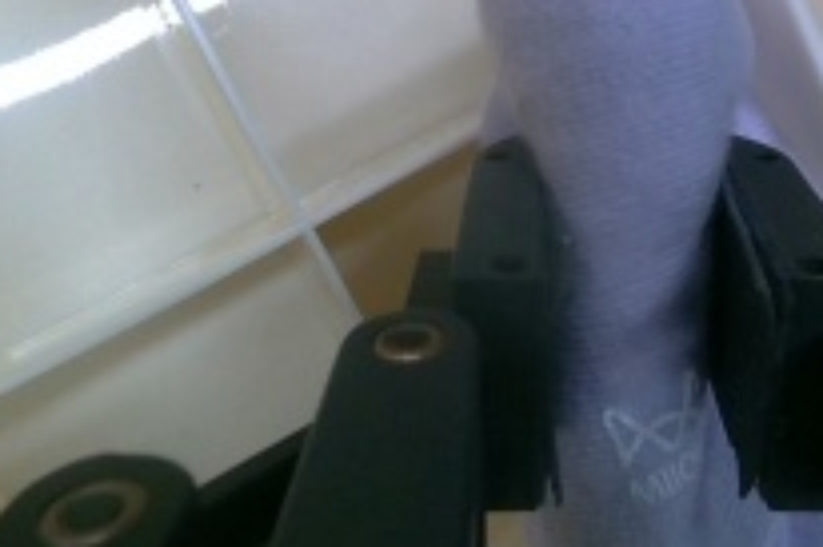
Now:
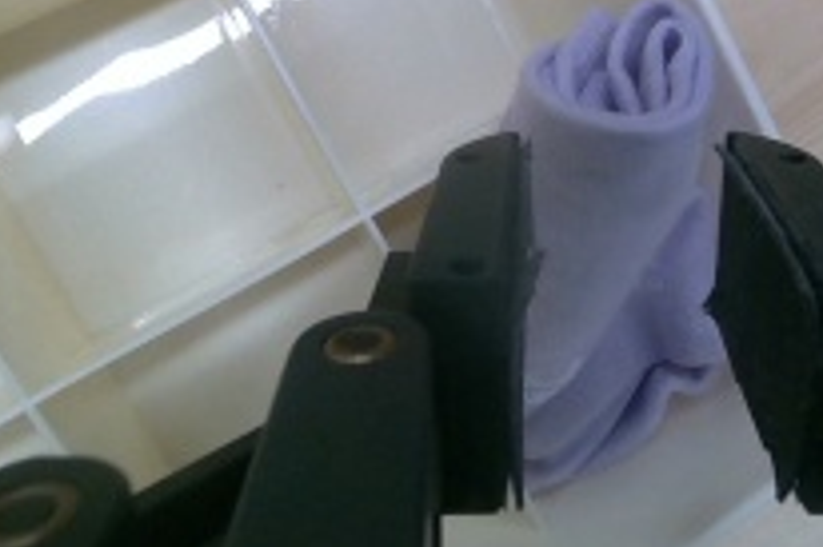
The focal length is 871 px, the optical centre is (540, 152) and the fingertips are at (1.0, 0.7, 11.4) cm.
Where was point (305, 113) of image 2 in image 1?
[232, 98]
